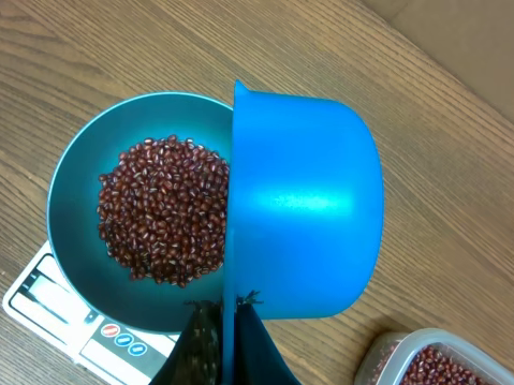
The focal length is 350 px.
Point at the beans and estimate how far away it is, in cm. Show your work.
Location: (161, 219)
Endpoints: (157, 283), (166, 138)
Size in the image = sqrt((166 - 157)^2 + (283 - 138)^2) = 145 px
True size ≈ 11.9 cm
Depth = focal length * true size / size in the image = 350 * 11.9 / 145 = 28.7 cm
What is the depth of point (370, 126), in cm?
38.6
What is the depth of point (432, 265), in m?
0.381
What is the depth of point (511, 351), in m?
0.386
